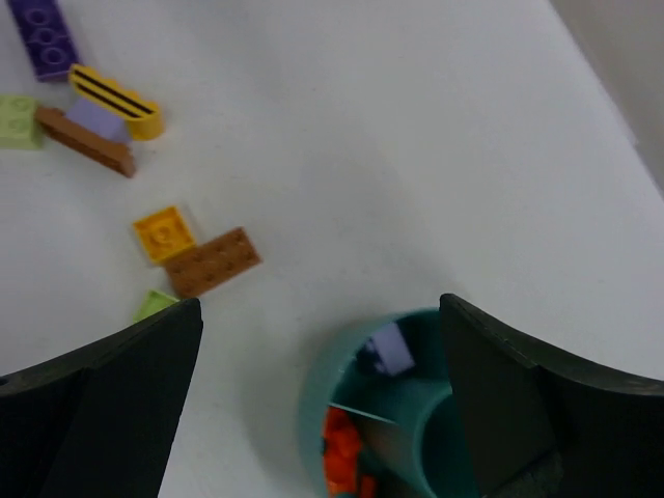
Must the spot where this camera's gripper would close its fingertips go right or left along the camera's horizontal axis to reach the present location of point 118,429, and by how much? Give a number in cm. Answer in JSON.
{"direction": "left", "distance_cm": 4.4}

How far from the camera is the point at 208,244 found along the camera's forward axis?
301 mm

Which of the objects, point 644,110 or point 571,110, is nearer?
point 571,110

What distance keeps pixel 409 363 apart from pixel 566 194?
0.923 ft

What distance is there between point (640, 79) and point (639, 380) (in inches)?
22.14

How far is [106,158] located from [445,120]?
0.982ft

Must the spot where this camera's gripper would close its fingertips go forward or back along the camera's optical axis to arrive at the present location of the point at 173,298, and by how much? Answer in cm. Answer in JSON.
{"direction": "forward", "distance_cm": 13.0}

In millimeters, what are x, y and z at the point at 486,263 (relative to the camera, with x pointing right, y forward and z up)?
(140, 378, -10)

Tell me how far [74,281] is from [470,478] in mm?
281

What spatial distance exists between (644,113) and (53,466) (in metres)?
0.638

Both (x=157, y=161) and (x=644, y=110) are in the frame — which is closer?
(x=157, y=161)

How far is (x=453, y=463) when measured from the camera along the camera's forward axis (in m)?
0.239

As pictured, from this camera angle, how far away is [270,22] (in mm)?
367

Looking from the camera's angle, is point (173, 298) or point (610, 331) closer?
point (173, 298)

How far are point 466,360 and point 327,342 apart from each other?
211mm

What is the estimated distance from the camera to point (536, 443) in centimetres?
7.7

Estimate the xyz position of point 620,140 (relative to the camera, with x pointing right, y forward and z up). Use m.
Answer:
(0.331, 0.468, 0.129)

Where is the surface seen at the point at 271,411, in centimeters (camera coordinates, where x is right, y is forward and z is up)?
(-4.6, 29.7, -11.6)

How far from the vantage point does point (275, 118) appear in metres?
0.348

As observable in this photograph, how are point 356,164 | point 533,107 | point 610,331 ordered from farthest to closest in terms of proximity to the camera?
1. point 533,107
2. point 610,331
3. point 356,164

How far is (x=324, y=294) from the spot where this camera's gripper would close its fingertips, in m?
0.179

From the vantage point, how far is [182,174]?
31.6 centimetres

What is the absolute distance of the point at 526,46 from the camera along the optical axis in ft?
1.500

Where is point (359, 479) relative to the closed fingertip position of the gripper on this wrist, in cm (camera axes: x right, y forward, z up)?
(2.1, 10.9, -12.5)

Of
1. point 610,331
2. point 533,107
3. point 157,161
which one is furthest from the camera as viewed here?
point 533,107

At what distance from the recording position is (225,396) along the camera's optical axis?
11.44 inches

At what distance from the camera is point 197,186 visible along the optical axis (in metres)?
0.317
